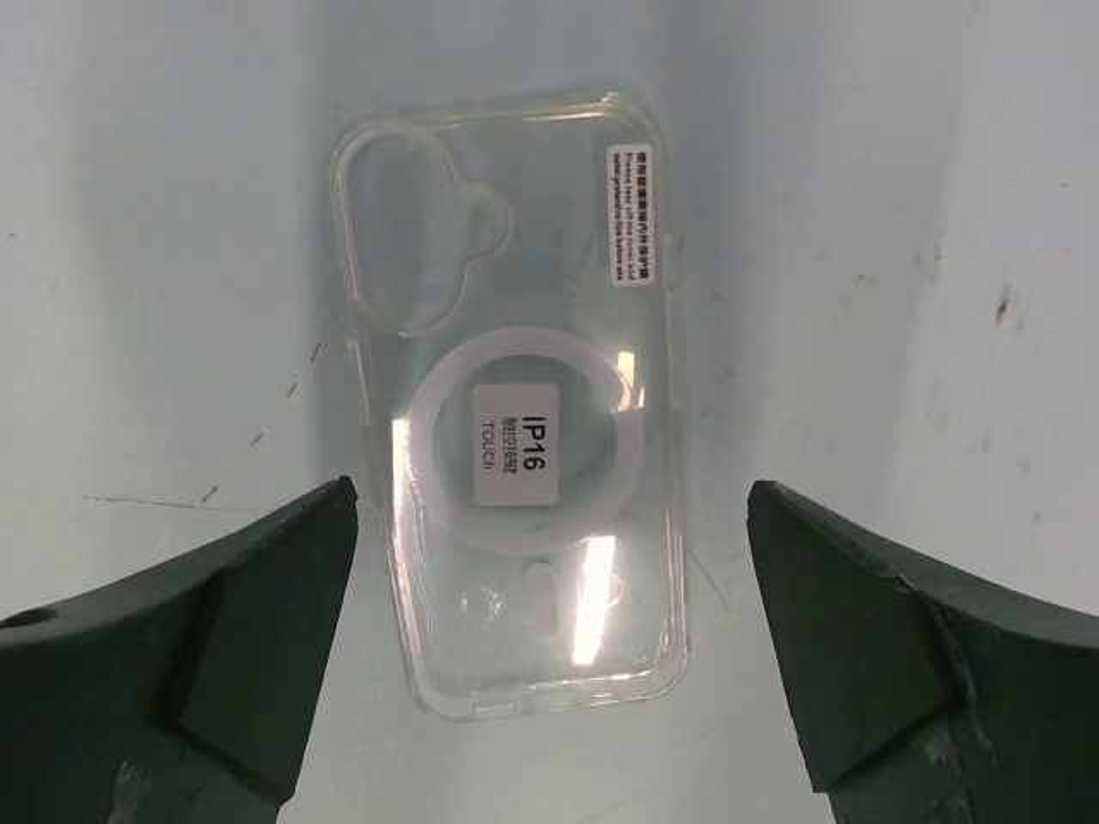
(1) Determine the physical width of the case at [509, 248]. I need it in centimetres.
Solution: 8 centimetres.
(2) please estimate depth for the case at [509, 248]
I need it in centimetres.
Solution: 16 centimetres.
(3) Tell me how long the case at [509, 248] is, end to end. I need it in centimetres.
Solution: 16 centimetres.
